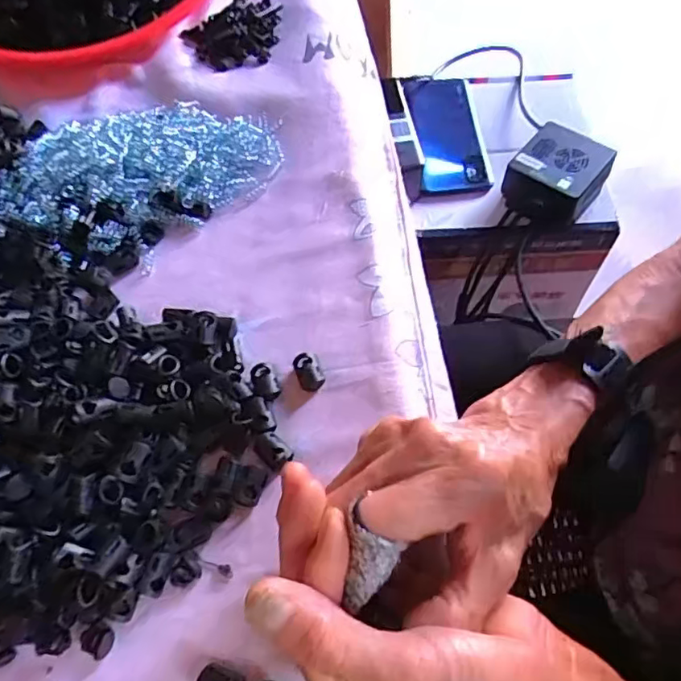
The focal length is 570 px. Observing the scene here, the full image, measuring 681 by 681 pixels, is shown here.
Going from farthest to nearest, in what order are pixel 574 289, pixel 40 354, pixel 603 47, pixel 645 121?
1. pixel 645 121
2. pixel 603 47
3. pixel 574 289
4. pixel 40 354

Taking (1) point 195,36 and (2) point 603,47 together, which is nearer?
(1) point 195,36

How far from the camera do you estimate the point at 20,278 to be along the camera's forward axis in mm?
361

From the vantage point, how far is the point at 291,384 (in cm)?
31.9

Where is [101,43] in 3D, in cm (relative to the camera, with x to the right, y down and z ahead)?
(-18.4, -22.9, 43.9)

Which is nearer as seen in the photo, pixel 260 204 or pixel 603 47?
pixel 260 204

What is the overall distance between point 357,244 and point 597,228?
306 mm

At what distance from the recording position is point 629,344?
32.4cm

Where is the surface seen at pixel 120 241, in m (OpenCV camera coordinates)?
(-0.141, -0.063, 0.365)

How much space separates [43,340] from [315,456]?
0.162 m

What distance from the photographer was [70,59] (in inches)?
17.45

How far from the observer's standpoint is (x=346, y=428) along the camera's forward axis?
12.08 inches

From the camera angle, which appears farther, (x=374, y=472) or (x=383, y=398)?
(x=383, y=398)

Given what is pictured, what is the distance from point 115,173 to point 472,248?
1.139 ft

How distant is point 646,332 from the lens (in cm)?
32.9

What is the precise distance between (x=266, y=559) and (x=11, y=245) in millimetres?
262

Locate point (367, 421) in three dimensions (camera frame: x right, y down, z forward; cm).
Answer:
(1.5, 4.4, 30.8)

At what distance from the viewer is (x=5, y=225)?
0.373m

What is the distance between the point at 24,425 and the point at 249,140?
0.232 m

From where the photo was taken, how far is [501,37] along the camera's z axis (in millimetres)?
981

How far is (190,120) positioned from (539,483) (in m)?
0.328

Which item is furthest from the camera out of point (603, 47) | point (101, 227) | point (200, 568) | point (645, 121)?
point (645, 121)

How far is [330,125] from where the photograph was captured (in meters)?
0.405
